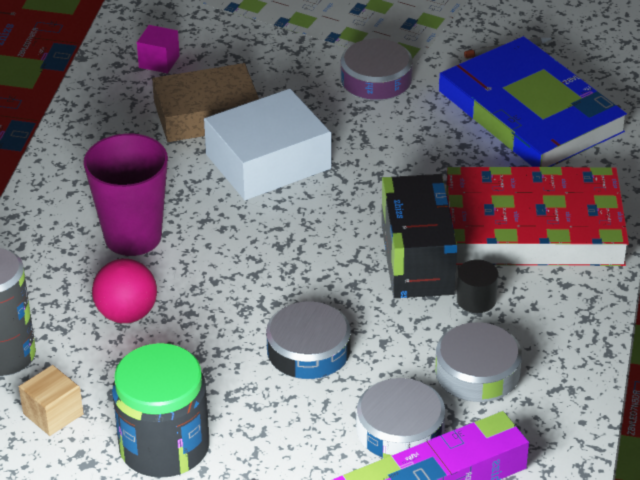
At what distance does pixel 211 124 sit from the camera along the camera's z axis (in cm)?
213.0

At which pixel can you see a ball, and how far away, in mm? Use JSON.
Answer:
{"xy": [124, 291], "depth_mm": 1924}

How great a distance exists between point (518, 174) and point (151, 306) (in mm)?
440

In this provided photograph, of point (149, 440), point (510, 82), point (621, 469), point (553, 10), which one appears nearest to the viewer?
point (149, 440)

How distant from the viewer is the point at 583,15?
237.6cm

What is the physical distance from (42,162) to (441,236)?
493 mm

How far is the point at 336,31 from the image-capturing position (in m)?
2.354

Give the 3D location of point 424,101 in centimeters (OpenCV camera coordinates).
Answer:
(12.3, -16.3, 224.7)

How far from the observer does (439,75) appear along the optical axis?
224.7 centimetres

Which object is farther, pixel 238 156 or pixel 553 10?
pixel 553 10

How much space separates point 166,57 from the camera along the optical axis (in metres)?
2.275

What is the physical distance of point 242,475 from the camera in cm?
181.3

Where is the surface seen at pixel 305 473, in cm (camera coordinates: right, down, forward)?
(-1.4, 22.2, 181.4)

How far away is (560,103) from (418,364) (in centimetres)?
43.4

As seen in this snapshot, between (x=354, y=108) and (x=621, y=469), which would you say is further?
(x=621, y=469)

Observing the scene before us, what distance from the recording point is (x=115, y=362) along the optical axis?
192.7 cm

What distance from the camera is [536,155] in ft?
7.015

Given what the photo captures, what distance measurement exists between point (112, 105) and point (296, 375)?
504 mm
